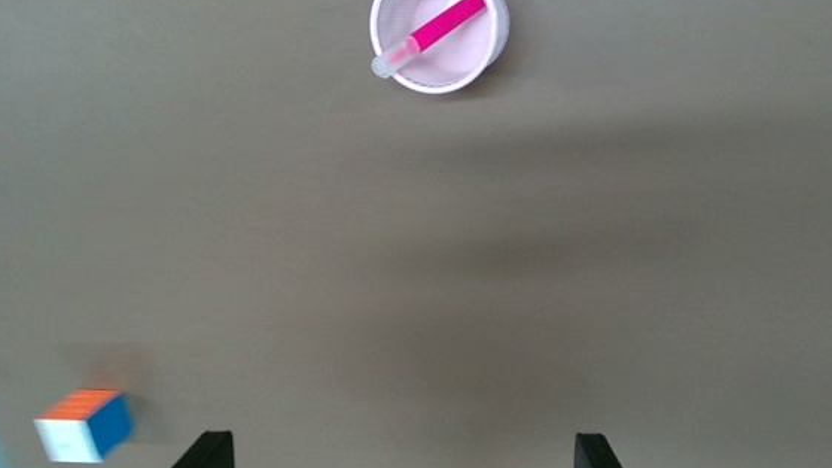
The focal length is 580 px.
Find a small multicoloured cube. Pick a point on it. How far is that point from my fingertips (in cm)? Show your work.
Where the fingertips would meet: at (407, 445), depth ~ 16.4 cm
Small multicoloured cube: at (87, 424), depth ~ 64.9 cm
Ahead = object depth - fingertip depth = 64.9 - 16.4 = 48.5 cm
Right of the fingertips ~ -39.4 cm
Down from the fingertips ~ 16.1 cm
Total distance = sqrt(ahead**2 + right**2 + down**2) = sqrt(48.5**2 + (-39.4)**2 + 16.1**2) = 64.5 cm
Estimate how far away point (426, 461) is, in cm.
64.3
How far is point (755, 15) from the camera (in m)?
0.435
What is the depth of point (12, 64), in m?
0.572
